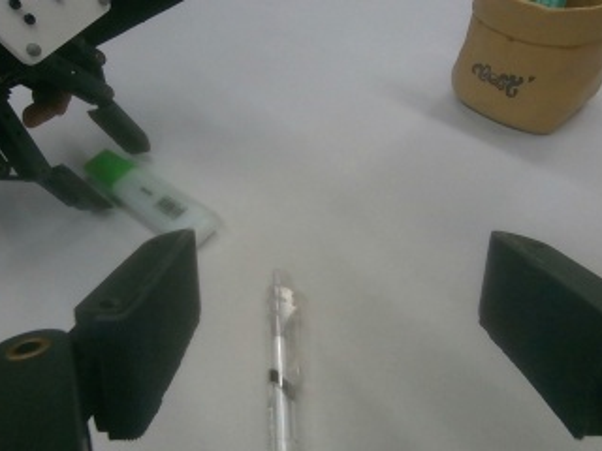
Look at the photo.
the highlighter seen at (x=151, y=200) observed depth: 0.27 meters
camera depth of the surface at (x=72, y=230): 0.27 meters
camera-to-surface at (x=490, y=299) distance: 0.10 meters
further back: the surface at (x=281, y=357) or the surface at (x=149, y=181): The surface at (x=149, y=181)
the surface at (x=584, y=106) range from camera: 0.26 meters
